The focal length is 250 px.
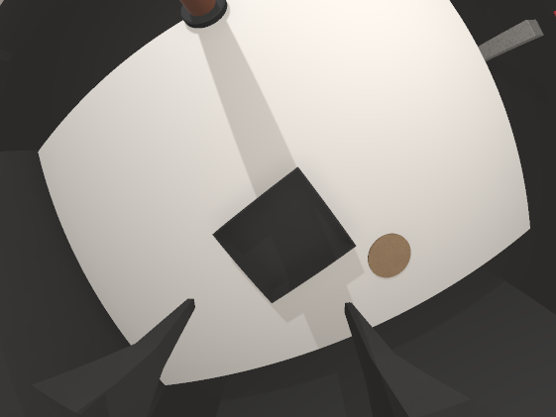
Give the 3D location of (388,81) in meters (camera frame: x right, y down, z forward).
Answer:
(0.190, -0.224, 0.369)

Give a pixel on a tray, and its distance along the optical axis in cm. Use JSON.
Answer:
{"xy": [284, 237], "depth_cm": 42.3}

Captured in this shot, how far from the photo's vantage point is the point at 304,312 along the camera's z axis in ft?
1.476

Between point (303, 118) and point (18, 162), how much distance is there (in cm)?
68.4

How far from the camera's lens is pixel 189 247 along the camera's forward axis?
442 millimetres

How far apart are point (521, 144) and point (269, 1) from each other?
1.805 meters

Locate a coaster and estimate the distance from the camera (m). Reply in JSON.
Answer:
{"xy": [389, 256], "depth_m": 0.417}

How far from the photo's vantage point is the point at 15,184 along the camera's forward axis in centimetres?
35.0

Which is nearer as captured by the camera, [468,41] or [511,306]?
[468,41]

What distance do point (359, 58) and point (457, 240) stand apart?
1.290 ft

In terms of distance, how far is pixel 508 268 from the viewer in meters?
1.214

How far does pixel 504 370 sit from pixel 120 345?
0.948 metres

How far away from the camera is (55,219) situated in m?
0.455

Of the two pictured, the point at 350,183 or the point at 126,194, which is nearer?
the point at 350,183

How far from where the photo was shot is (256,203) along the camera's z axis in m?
0.417

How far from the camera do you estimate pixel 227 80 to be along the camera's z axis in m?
0.387

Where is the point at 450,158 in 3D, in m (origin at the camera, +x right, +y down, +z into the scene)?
(0.321, -0.095, 0.382)

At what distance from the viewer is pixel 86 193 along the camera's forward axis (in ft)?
1.444

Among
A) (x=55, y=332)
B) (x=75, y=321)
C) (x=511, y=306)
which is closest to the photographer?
(x=55, y=332)
